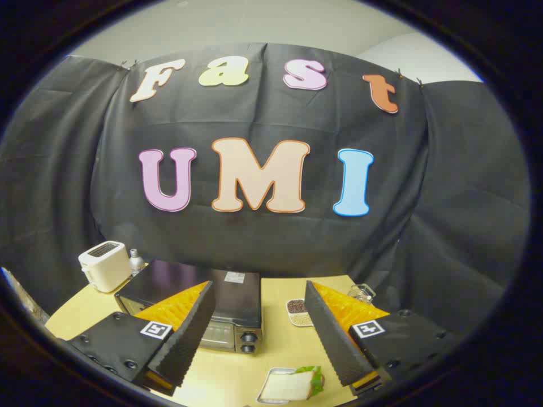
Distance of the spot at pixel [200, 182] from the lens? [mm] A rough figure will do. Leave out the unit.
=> 686
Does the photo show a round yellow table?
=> yep
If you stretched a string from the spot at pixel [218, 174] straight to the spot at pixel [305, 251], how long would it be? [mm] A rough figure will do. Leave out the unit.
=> 501
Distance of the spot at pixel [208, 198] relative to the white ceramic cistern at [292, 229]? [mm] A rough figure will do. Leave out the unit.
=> not found
